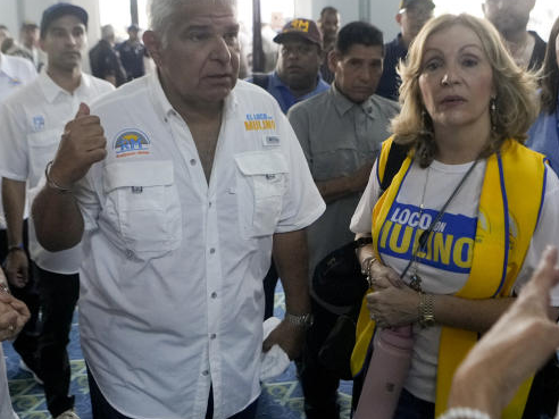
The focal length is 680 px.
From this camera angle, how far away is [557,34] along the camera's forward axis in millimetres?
2673

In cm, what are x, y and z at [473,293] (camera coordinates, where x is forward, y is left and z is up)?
(171, -46, -20)

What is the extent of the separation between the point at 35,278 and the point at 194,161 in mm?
1985

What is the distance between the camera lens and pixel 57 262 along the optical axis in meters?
2.76

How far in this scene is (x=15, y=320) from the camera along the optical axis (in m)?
1.41

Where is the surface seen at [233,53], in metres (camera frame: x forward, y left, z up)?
(1.71, 0.12, 0.39)

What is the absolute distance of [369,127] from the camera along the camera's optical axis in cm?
278

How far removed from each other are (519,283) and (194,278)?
0.79m

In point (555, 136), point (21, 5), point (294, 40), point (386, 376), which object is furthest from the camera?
point (21, 5)

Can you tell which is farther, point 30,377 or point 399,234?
point 30,377

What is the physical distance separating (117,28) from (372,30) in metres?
9.58

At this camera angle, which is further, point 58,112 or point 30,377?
point 30,377

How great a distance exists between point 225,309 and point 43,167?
60.3 inches

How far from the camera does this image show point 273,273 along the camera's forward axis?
3226 mm

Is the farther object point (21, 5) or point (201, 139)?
point (21, 5)

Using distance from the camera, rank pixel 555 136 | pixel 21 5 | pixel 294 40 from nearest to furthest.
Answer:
pixel 555 136, pixel 294 40, pixel 21 5

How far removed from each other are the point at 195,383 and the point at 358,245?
0.66 metres

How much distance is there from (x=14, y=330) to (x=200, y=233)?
0.50 m

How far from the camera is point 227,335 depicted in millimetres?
1737

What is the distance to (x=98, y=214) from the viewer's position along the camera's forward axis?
170 cm

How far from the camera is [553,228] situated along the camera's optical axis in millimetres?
1719

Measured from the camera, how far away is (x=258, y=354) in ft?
6.07

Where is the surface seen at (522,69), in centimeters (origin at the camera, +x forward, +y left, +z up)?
(195, -64, 37)
